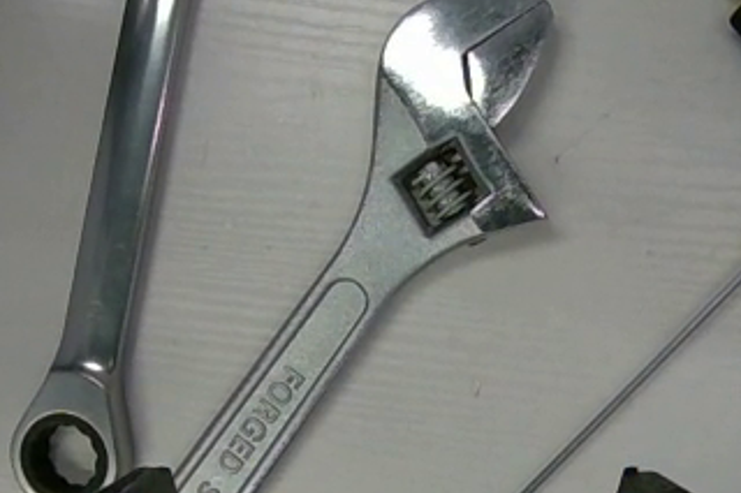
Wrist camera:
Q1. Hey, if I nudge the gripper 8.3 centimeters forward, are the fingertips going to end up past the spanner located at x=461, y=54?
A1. no

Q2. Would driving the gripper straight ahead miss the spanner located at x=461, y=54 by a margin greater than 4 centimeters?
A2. no

